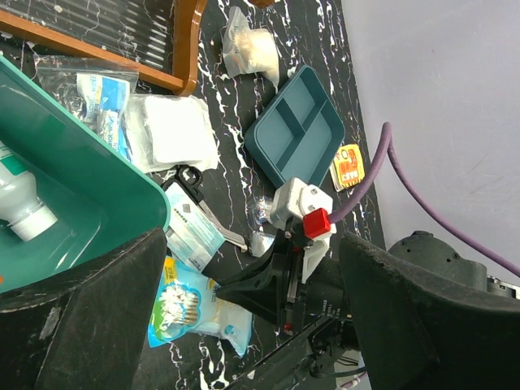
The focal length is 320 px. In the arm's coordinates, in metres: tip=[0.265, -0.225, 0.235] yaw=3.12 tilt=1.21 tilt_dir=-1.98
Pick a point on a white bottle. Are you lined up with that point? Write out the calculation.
White bottle: at (26, 213)
Spot straight below the gripper: (92, 244)
Gap right in the picture ≈ -0.060 m
Gap up in the picture ≈ 0.022 m
Picture right, in the arm's axes = (cos(yaw), sin(yaw)) = (cos(3.12), sin(3.12)) = (-1.000, 0.022)
Picture up, in the arm's axes = (-sin(yaw), cos(yaw)) = (-0.022, -1.000)
Move = gap right × picture right + gap up × picture up = -0.060 × (-1.000, 0.022) + 0.022 × (-0.022, -1.000) = (0.060, -0.023) m
Target = tip + move = (0.265, -0.225) + (0.060, -0.023) = (0.325, -0.248) m
Length of the move = √(0.060² + (-0.023)²) = 0.064 m
Lined up (within 0.02 m)? 0.064 ≥ 0.02, so no
